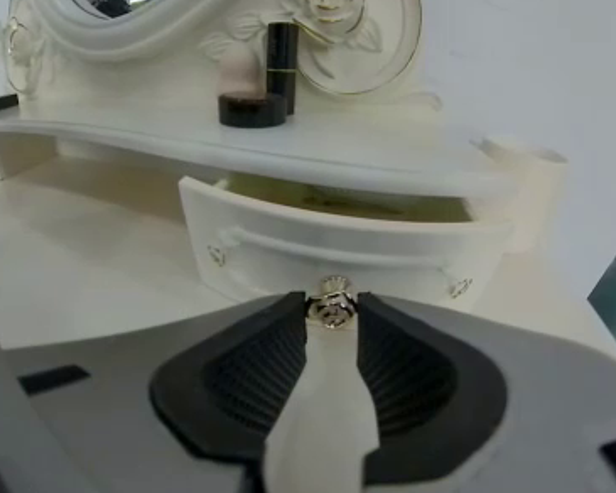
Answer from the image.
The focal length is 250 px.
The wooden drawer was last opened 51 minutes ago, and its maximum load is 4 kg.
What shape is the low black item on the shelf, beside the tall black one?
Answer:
It is round.
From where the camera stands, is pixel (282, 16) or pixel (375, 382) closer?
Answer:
Pretty sure it's pixel (375, 382).
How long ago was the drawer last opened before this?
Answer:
51 minutes ago
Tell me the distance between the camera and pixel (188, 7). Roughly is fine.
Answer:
Estimated at 16 cm.
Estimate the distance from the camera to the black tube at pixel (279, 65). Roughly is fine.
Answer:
Around 16 cm.
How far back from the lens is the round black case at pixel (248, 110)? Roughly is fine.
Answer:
It's about 15 cm away.
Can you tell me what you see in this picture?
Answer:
My gripper is at the ornate knob of a partly open drawer in a cream-white dressing table, with a few black cosmetic items on the shelf above.
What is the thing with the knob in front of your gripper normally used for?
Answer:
Storing small items
